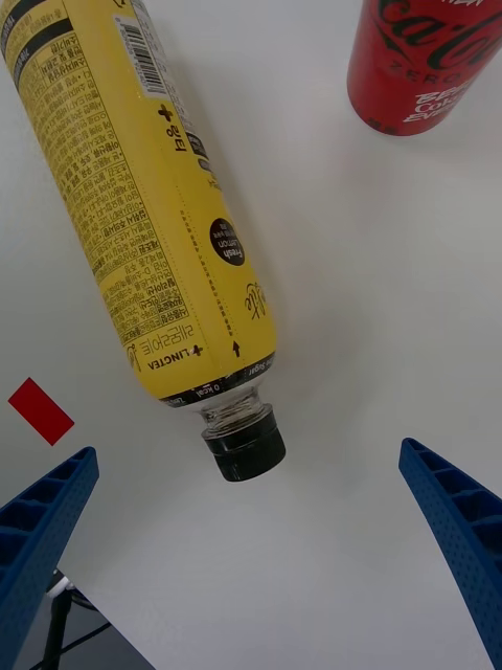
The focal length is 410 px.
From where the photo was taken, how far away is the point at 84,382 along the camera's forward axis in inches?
8.56

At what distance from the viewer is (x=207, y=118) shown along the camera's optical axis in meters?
0.203

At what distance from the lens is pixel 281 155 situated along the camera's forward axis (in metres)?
0.201

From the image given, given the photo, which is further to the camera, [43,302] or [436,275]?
[43,302]

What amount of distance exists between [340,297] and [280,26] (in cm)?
13.5

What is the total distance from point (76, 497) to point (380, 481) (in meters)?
0.145

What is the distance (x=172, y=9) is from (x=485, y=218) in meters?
0.184

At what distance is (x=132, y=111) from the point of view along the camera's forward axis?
5.75 inches

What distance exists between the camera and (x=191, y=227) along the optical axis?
0.487 ft

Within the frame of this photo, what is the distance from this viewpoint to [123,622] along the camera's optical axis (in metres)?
0.223

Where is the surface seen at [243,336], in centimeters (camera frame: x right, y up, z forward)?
(-0.2, 0.0, 15.1)

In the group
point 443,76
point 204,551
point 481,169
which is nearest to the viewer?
point 443,76

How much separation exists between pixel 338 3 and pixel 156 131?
0.399 feet

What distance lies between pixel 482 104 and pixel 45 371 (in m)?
0.255

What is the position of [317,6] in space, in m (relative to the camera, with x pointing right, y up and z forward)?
(0.032, 0.158, 0.194)

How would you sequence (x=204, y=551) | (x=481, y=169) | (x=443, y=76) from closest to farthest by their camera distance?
(x=443, y=76), (x=481, y=169), (x=204, y=551)

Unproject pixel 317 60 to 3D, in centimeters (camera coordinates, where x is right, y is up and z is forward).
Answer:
(3.3, 13.3, 19.6)

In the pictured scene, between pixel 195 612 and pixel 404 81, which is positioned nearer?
pixel 404 81

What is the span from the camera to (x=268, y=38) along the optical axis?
0.198m

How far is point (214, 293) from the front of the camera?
0.148 m

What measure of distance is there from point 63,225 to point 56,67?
0.275ft

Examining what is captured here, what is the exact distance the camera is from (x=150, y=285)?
0.478ft

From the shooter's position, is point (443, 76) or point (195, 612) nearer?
point (443, 76)
